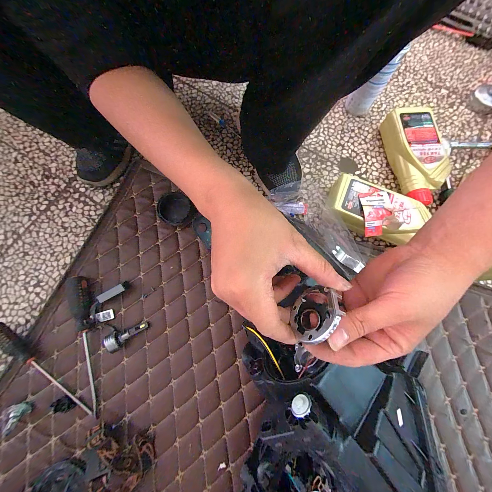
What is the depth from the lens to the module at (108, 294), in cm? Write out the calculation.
Edges: (97, 300), (123, 286)
Physical size parallel to the image plane ≈ 5.7 cm
Size in the image = √((123 − 97)² + (300 − 286)²) = 30 px
Focal length ≈ 210 px
Distance from the camera = focal length × physical size / size in the image = 210 × 5.7 / 30 = 39.9 cm
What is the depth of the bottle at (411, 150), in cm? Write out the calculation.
Edges: (389, 112), (431, 204)
Physical size parallel to the image plane ≈ 24.1 cm
Size in the image = √((431 − 389)² + (204 − 112)²) = 101 px
Distance from the camera = focal length × physical size / size in the image = 210 × 24.1 / 101 = 50.1 cm
